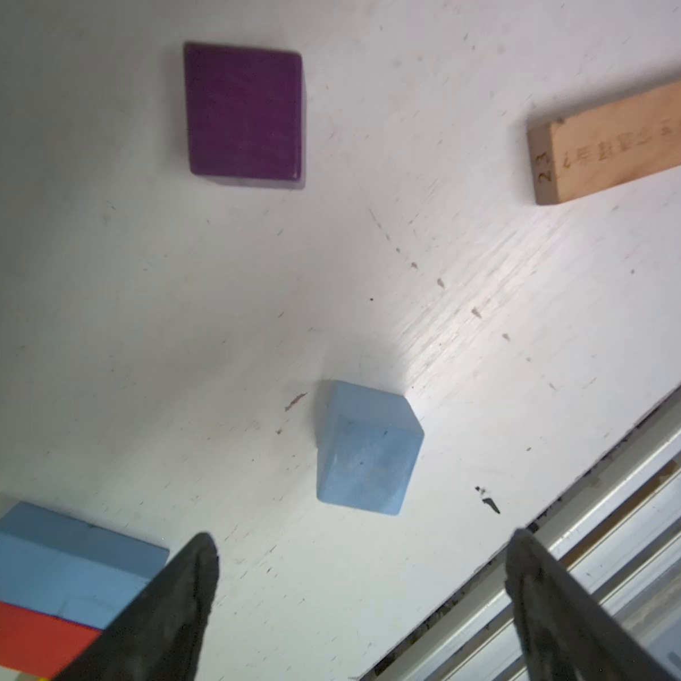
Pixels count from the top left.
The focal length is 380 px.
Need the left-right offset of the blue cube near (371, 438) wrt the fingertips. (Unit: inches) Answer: Right by 0.1 inches.
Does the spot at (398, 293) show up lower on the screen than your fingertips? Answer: No.
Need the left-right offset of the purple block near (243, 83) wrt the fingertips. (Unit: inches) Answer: Left by 1.2 inches.
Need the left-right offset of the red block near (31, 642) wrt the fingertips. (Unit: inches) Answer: Left by 5.1 inches.
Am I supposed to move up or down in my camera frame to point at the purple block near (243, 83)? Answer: Up.
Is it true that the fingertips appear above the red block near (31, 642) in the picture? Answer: Yes.
